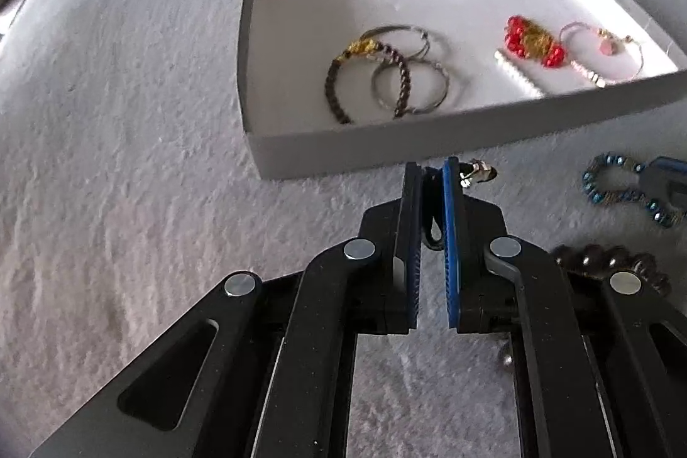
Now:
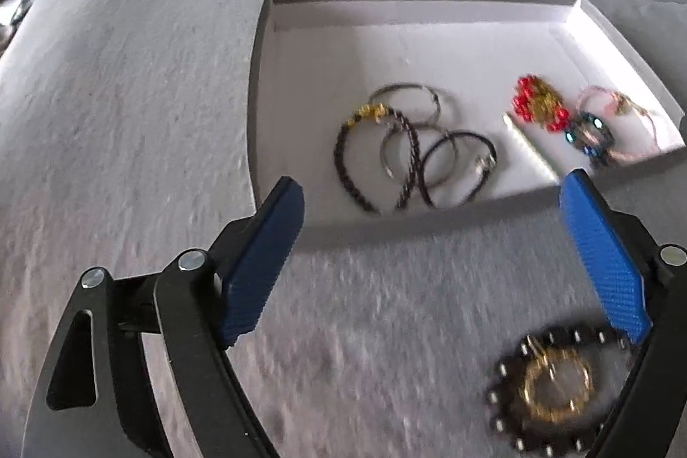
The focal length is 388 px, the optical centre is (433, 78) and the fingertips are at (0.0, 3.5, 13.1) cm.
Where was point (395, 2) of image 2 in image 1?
out of view
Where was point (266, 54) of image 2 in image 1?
[258, 3]
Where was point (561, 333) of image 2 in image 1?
[568, 254]
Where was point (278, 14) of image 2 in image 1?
out of view
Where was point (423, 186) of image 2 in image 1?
[414, 111]
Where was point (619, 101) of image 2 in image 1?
[609, 41]
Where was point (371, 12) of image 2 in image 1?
out of view
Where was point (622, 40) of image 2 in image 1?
out of view
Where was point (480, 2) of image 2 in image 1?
out of view
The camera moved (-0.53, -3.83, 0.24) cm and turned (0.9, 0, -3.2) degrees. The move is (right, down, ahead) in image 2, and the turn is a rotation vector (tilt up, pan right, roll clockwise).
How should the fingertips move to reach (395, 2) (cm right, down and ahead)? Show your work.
Match in image 1: out of view, so can't triangulate
Depth ≈ 30.5 cm
Right of the camera ≈ -3.1 cm
Down from the camera ≈ -6.1 cm
From the fingertips = (right, down, depth) − fingertips = (-3.1, -6.1, 30.5) − (0.0, 3.5, 13.1) = (-3.1, -9.6, 17.4) cm
Is that point where the fingertips would close? no
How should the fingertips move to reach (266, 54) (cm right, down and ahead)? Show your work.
Match in image 1: (258, 3)
Lens distortion: too large to triangulate
Depth ≈ 24.2 cm
Right of the camera ≈ -11.2 cm
Down from the camera ≈ -1.6 cm
From the fingertips = (right, down, depth) − fingertips = (-11.2, -1.6, 24.2) − (0.0, 3.5, 13.1) = (-11.2, -5.1, 11.1) cm
Is that point where the fingertips would close? no
